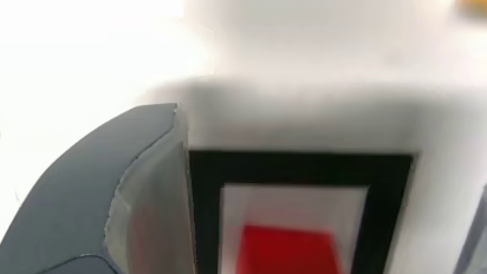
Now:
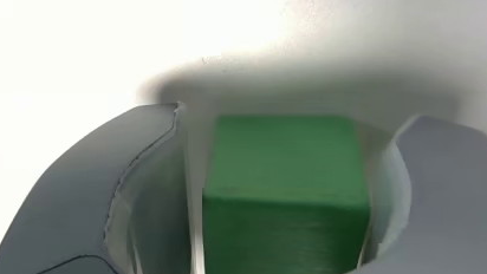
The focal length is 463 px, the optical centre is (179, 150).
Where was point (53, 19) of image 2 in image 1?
out of view
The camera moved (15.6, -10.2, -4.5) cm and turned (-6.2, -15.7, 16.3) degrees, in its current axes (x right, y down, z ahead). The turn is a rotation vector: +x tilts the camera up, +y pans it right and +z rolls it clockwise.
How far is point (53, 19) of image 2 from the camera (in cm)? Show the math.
Match in image 1: out of view, so can't triangulate
Estimated depth: about 13.3 cm
